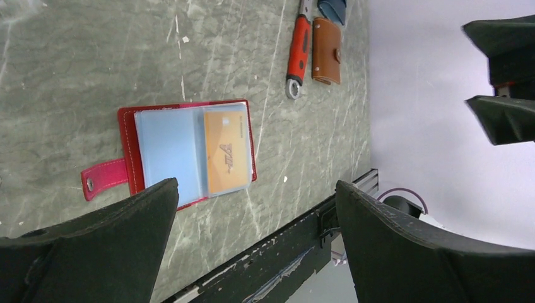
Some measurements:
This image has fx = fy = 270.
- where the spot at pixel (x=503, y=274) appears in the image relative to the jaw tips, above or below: Below.
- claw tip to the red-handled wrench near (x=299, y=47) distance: 12.9 inches.
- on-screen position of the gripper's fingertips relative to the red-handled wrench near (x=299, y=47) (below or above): Below.
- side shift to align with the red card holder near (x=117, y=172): Left 4.7 inches.
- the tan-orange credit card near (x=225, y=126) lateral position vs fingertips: Left 1.6 inches.
